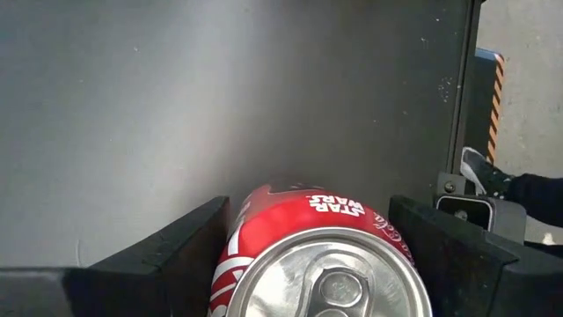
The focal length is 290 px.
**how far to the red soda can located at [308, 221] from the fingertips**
4 cm

